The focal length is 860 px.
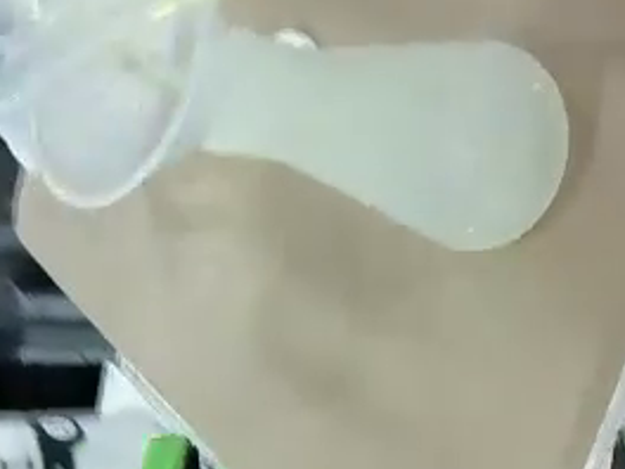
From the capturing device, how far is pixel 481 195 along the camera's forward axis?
0.38 meters

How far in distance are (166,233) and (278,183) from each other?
0.15 metres

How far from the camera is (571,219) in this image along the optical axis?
0.39 m

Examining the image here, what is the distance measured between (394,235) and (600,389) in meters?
0.16

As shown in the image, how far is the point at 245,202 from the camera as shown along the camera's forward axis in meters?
0.60

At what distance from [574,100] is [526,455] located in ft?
0.57

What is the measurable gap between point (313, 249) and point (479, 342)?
0.475ft

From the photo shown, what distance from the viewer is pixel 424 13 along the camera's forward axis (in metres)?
0.47

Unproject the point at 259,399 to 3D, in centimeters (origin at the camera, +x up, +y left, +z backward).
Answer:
(-11.0, 3.7, -57.1)

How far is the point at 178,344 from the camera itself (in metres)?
0.66

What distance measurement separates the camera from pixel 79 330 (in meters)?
2.11

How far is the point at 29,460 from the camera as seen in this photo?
0.83 m

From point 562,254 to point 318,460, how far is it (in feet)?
0.71

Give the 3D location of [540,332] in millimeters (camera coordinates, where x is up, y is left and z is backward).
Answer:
(-47, -109, -399)

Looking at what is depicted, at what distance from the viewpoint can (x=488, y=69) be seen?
14.79 inches

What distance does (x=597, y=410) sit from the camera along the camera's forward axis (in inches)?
14.57

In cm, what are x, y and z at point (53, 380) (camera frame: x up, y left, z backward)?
(-42.4, 76.4, -242.3)

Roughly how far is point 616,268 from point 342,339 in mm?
191
